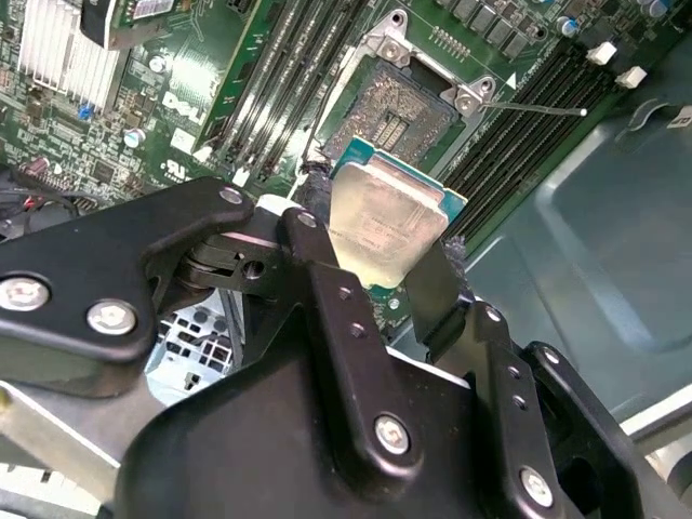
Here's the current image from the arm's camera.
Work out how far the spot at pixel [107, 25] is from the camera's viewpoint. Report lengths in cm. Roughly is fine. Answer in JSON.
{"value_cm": 15}
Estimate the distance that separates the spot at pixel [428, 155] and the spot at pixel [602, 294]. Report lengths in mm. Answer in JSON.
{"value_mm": 113}
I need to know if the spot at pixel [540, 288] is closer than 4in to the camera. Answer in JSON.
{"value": false}
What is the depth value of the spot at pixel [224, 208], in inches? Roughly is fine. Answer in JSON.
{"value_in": 4}
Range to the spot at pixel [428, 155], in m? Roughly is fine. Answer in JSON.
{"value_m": 0.24}
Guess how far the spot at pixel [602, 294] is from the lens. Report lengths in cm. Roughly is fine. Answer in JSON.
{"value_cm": 18}
